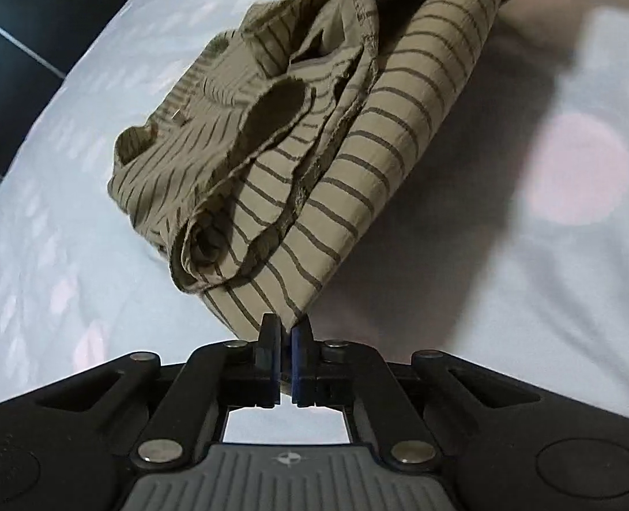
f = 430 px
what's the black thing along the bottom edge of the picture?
it's a robotic gripper with two jaws that meet in the middle.

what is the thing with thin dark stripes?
a crumpled piece of tan fabric

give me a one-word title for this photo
grasping

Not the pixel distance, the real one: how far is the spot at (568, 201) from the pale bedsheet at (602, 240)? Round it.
3 centimeters

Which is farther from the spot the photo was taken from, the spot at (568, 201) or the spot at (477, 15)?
the spot at (568, 201)

